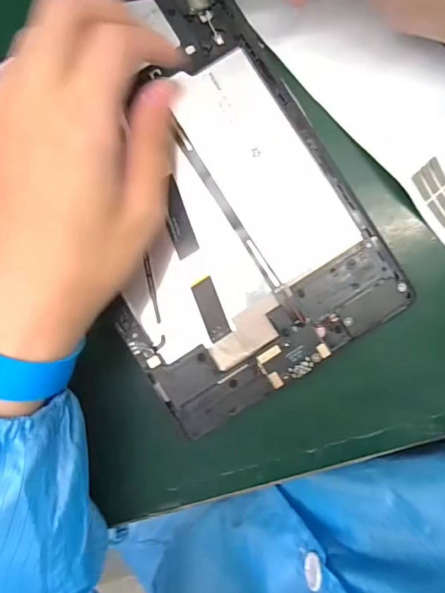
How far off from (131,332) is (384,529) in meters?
0.193

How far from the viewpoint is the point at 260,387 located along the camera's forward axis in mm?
238

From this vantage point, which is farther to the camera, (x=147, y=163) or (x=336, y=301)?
(x=336, y=301)

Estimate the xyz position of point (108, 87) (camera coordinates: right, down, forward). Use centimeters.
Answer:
(-4.3, -8.0, 16.2)

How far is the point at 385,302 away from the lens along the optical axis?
23.3cm

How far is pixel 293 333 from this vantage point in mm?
237

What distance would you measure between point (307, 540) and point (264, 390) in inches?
4.77

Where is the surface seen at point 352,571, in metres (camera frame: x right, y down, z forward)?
(0.076, 0.159, 0.250)

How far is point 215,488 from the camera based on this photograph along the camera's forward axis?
0.266 meters

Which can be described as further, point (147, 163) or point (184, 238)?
point (184, 238)

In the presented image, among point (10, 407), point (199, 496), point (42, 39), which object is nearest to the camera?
point (42, 39)

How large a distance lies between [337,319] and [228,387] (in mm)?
72

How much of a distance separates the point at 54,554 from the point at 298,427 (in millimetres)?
142

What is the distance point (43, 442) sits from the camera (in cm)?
19.6

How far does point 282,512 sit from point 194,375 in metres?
0.149

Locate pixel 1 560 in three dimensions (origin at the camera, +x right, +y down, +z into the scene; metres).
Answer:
(-0.093, 0.112, 0.191)

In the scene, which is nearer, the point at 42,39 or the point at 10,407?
the point at 42,39

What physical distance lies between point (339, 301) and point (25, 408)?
16.4cm

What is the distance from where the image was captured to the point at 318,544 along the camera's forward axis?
27.6 centimetres

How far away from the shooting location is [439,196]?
253 millimetres

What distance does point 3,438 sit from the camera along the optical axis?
185mm

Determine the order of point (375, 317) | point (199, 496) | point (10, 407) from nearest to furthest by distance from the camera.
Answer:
point (10, 407) < point (375, 317) < point (199, 496)

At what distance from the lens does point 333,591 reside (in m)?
0.242
